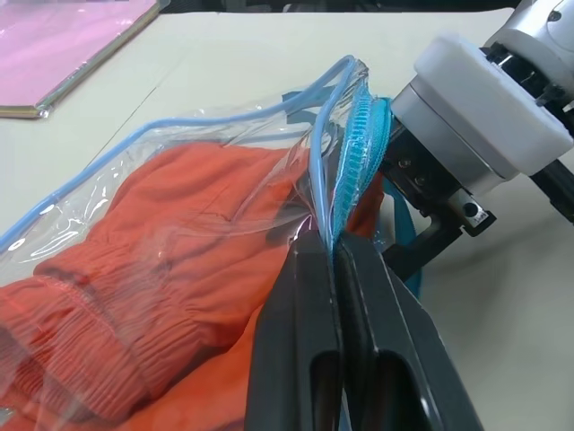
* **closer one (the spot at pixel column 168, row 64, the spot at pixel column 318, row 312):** the spot at pixel column 318, row 312
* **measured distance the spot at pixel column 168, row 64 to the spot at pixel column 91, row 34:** 14.0 cm
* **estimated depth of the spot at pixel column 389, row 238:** 21.8 cm
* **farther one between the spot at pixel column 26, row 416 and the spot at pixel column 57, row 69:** the spot at pixel column 57, row 69
